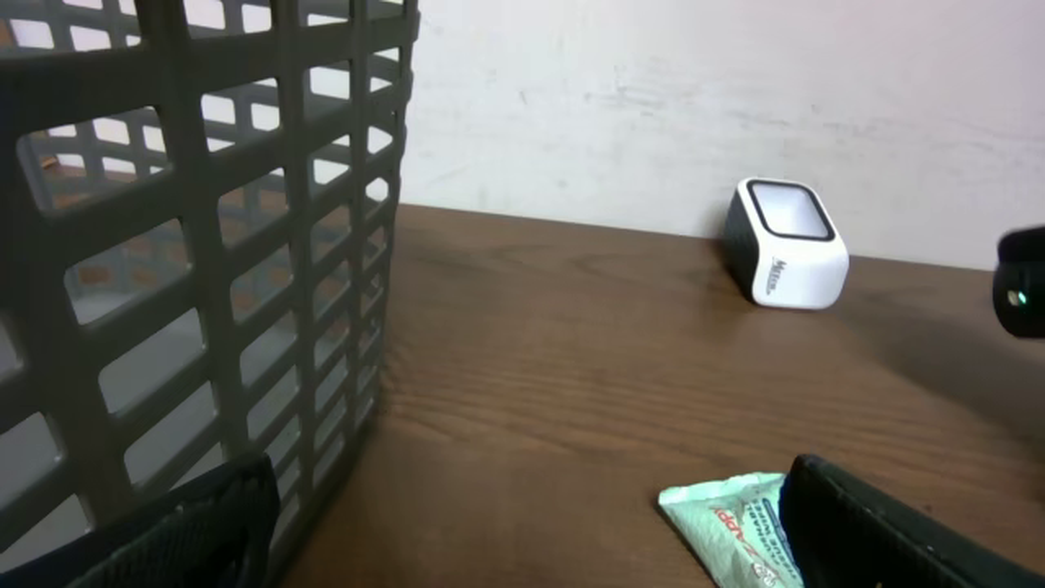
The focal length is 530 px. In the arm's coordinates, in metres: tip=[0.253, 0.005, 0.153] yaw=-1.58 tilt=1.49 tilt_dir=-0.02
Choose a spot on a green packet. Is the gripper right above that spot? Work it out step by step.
Green packet: pixel (724, 513)
Where the gripper would land: below the picture
Offset right in the picture ≈ 0.121 m
Offset up in the picture ≈ 0.109 m
Picture right, in the arm's axes = (cos(yaw), sin(yaw)) = (cos(-1.58), sin(-1.58)) = (-0.009, -1.000)
Picture up, in the arm's axes = (-sin(yaw), cos(yaw)) = (1.000, -0.009)
Move = offset right × picture right + offset up × picture up = 0.121 × (-0.009, -1.000) + 0.109 × (1.000, -0.009) = (0.108, -0.122) m
New position = tip + move = (0.253, 0.005) + (0.108, -0.122) = (0.361, -0.117) m
Distance to move = √(0.108² + (-0.122)²) = 0.163 m
Lined up (within 0.02 m)? 0.163 ≥ 0.02, so no
